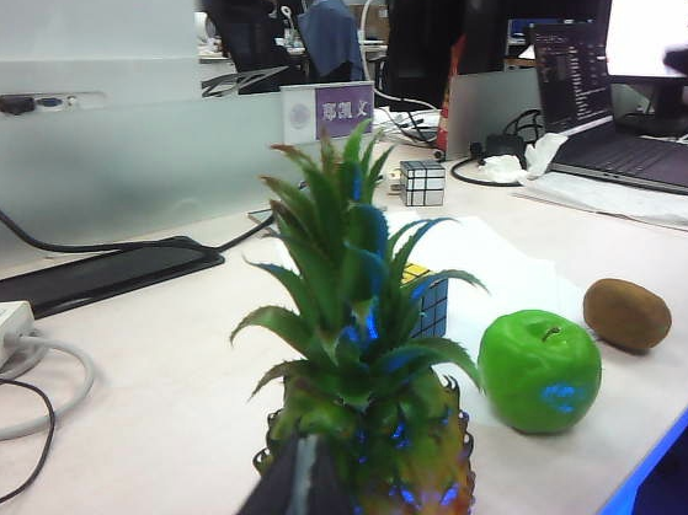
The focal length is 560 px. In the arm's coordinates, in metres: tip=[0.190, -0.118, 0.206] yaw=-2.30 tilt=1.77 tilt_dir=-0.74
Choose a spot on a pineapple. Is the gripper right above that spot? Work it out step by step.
Pineapple: at (364, 389)
Going straight down, the gripper lands: below the picture
Gap right in the picture ≈ 0.007 m
Gap up in the picture ≈ 0.096 m
Picture right, in the arm's axes = (cos(yaw), sin(yaw)) = (cos(-2.30), sin(-2.30)) = (-0.666, -0.746)
Picture up, in the arm's axes = (-sin(yaw), cos(yaw)) = (0.746, -0.666)
Move = gap right × picture right + gap up × picture up = 0.007 × (-0.666, -0.746) + 0.096 × (0.746, -0.666) = (0.067, -0.069) m
Target = tip + move = (0.190, -0.118) + (0.067, -0.069) = (0.257, -0.187) m
Distance to move = √(0.067² + (-0.069)²) = 0.096 m
Lined up (within 0.02 m)? 0.096 ≥ 0.02, so no
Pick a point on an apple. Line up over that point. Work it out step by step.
Apple: at (539, 361)
Going straight down, the gripper lands: below the picture
Gap right in the picture ≈ 0.114 m
Gap up in the picture ≈ 0.233 m
Picture right, in the arm's axes = (cos(yaw), sin(yaw)) = (cos(-2.30), sin(-2.30)) = (-0.666, -0.746)
Picture up, in the arm's axes = (-sin(yaw), cos(yaw)) = (0.746, -0.666)
Move = gap right × picture right + gap up × picture up = 0.114 × (-0.666, -0.746) + 0.233 × (0.746, -0.666) = (0.098, -0.240) m
Target = tip + move = (0.190, -0.118) + (0.098, -0.240) = (0.288, -0.358) m
Distance to move = √(0.098² + (-0.240)²) = 0.259 m
Lined up before moving (within 0.02 m)? 0.259 ≥ 0.02, so no
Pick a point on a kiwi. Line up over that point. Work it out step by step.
Kiwi: at (629, 317)
Going straight down, the gripper lands: below the picture
Gap right in the picture ≈ 0.222 m
Gap up in the picture ≈ 0.342 m
Picture right, in the arm's axes = (cos(yaw), sin(yaw)) = (cos(-2.30), sin(-2.30)) = (-0.666, -0.746)
Picture up, in the arm's axes = (-sin(yaw), cos(yaw)) = (0.746, -0.666)
Move = gap right × picture right + gap up × picture up = 0.222 × (-0.666, -0.746) + 0.342 × (0.746, -0.666) = (0.107, -0.393) m
Target = tip + move = (0.190, -0.118) + (0.107, -0.393) = (0.297, -0.511) m
Distance to move = √(0.107² + (-0.393)²) = 0.407 m
Lined up before moving (within 0.02 m)? 0.407 ≥ 0.02, so no
